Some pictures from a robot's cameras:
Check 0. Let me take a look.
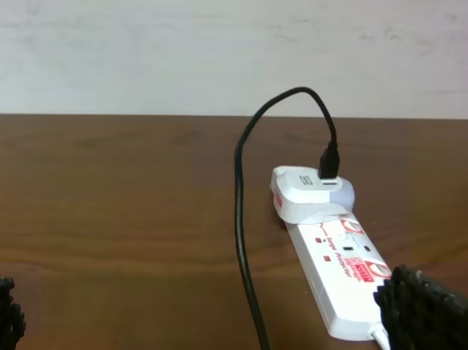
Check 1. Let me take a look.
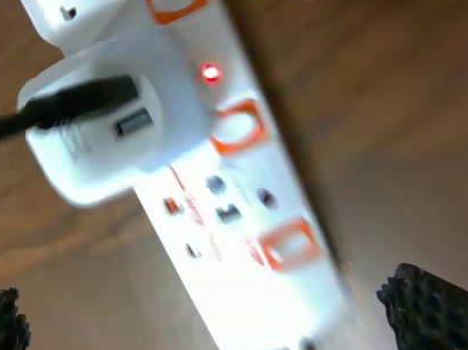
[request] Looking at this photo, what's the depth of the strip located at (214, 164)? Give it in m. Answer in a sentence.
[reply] The range from the camera to the strip located at (214, 164) is 0.149 meters.
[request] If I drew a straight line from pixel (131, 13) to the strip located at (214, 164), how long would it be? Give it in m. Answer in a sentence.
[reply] The estimated distance from the strip located at (214, 164) to pixel (131, 13) is 0.065 meters.
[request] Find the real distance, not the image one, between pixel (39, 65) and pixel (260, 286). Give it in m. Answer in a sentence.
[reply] Between pixel (39, 65) and pixel (260, 286), the distance is 0.149 meters.
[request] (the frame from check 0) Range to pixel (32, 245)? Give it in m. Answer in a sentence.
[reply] Pixel (32, 245) appears at a camera distance of 0.329 meters.
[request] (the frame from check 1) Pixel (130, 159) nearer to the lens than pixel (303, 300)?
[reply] yep
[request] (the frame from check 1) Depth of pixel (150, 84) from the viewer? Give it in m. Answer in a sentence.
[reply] The estimated depth of pixel (150, 84) from the camera is 0.109 meters.
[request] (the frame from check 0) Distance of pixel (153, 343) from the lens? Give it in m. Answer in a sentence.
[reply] From the lens, pixel (153, 343) is about 0.260 meters away.
